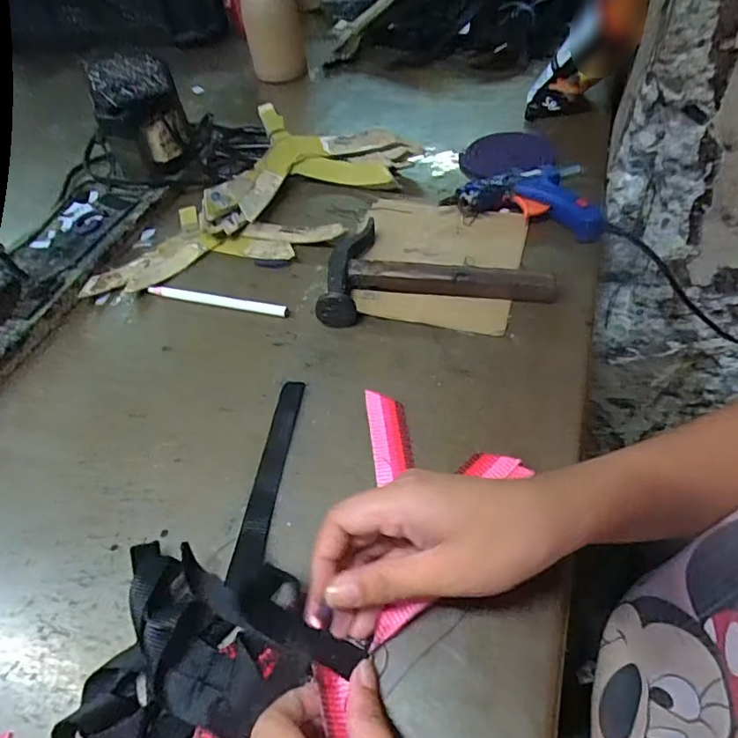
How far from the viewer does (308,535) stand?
31.4cm

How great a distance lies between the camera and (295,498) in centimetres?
33.1

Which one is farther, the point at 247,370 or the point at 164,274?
the point at 164,274

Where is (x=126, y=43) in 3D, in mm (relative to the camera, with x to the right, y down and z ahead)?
(-358, -480, 752)

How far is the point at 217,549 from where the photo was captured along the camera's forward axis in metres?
0.314

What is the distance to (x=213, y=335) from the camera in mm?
433

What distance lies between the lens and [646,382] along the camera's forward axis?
59.0 cm

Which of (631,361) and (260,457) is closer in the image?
(260,457)

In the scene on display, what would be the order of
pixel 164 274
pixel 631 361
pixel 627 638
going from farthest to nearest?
pixel 631 361, pixel 164 274, pixel 627 638

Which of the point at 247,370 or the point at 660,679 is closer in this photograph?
the point at 660,679

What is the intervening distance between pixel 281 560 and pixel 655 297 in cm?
42.6

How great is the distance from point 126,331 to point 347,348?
0.200m

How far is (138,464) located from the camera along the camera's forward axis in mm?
360

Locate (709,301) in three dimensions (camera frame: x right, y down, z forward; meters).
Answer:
(0.322, -0.064, 0.482)

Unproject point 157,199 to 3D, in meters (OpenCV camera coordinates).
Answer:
(-0.228, -0.182, 0.548)

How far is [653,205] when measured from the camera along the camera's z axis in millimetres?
474

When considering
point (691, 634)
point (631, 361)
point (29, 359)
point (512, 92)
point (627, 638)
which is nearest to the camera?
point (691, 634)

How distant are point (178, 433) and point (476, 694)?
0.838 ft

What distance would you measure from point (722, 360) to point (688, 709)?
373 millimetres

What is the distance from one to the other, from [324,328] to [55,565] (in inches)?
9.77

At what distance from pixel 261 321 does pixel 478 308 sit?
0.183 meters

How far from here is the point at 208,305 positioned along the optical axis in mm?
455

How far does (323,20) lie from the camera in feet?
2.985
